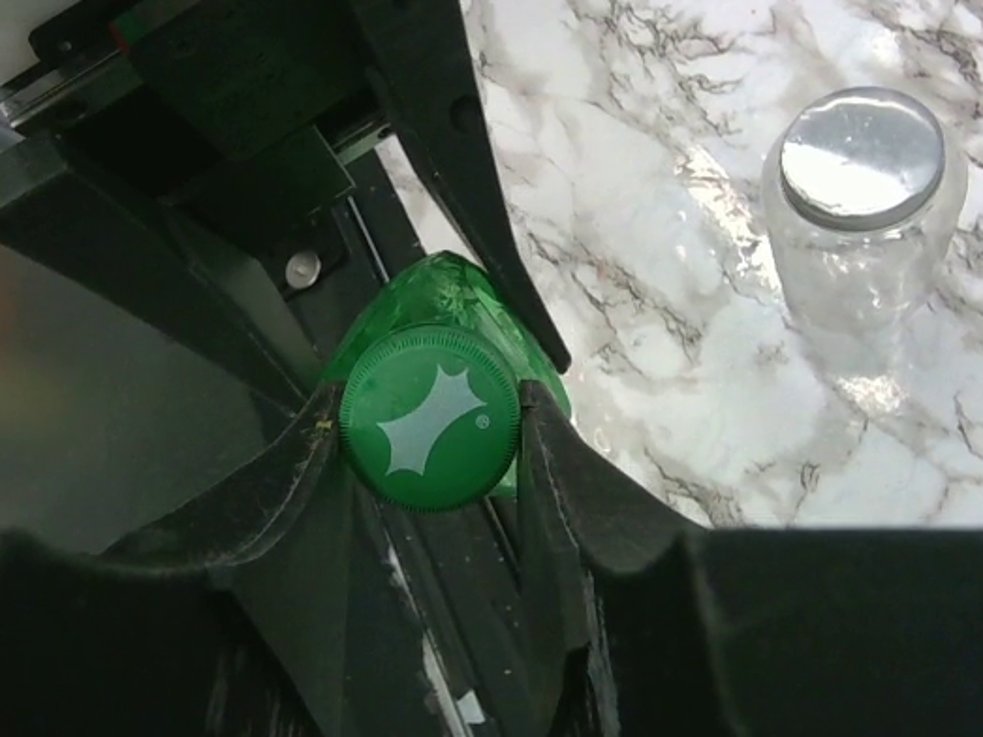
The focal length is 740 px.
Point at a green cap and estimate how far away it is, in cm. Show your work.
Position in the image: (431, 407)
Edge pixels: (430, 326), (430, 510)
Size in pixels = 510 - 326 = 184 px
Real size ≈ 2.9 cm
Distance from the camera = focal length × real size / size in pixels = 740 × 2.9 / 184 = 11.7 cm
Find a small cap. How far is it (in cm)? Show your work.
Position in the image: (865, 151)
Edge pixels: (862, 89), (862, 230)
Size in pixels = 230 - 89 = 141 px
Real size ≈ 5.2 cm
Distance from the camera = focal length × real size / size in pixels = 740 × 5.2 / 141 = 27.3 cm
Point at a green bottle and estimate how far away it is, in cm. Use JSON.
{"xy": [431, 363], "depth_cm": 11.6}
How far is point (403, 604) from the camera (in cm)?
42.6
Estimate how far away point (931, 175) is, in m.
0.249
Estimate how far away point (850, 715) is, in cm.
2.9
